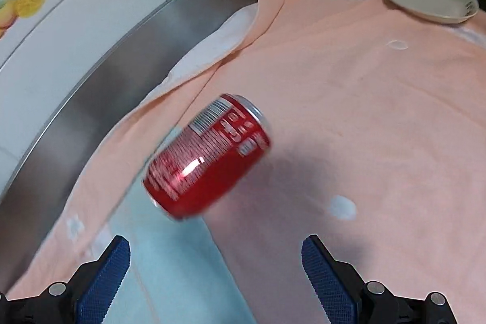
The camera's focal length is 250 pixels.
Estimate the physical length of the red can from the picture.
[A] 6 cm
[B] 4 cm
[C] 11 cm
C

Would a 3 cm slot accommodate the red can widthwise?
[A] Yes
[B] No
B

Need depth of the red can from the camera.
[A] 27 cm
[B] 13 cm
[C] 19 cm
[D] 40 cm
C

